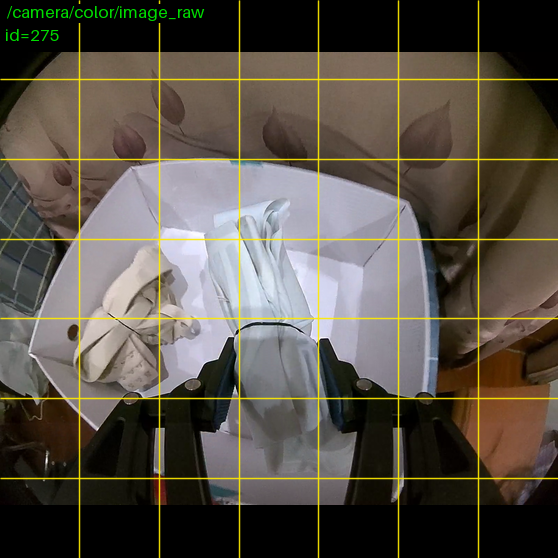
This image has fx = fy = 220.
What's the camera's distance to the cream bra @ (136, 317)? 170 mm.
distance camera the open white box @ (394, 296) 170 mm.
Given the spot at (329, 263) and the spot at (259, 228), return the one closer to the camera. The spot at (259, 228).
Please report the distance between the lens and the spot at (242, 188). 198 mm.
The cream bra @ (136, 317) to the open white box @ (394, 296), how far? 236 mm.
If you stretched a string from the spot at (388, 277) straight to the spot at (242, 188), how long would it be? 168 mm.
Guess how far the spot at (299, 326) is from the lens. 105 mm.
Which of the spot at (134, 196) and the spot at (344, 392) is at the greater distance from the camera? The spot at (134, 196).
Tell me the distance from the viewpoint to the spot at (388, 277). 188 mm.
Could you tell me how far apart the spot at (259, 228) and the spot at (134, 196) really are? 190 mm.
